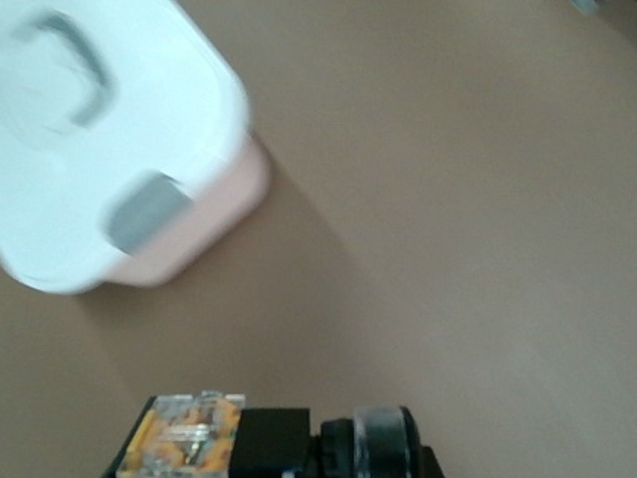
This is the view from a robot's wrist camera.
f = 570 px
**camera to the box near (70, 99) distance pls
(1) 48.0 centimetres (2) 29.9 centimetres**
(1)

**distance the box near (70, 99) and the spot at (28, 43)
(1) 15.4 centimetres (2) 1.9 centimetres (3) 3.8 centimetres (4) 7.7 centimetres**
(4)

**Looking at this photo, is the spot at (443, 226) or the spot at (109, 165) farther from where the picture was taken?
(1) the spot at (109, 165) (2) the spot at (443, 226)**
(2)

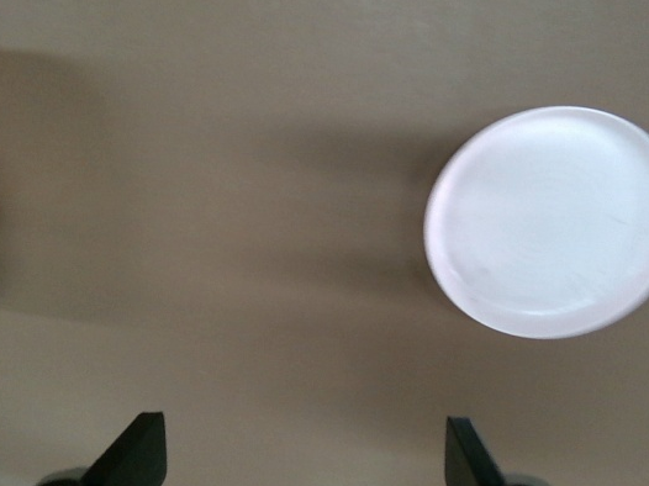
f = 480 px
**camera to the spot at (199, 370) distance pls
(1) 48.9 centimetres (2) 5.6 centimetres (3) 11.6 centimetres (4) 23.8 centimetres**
(1)

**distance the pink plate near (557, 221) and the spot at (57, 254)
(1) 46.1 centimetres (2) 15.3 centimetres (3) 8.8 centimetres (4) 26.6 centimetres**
(1)

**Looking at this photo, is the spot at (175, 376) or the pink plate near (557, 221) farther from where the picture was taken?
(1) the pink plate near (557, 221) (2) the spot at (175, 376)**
(2)

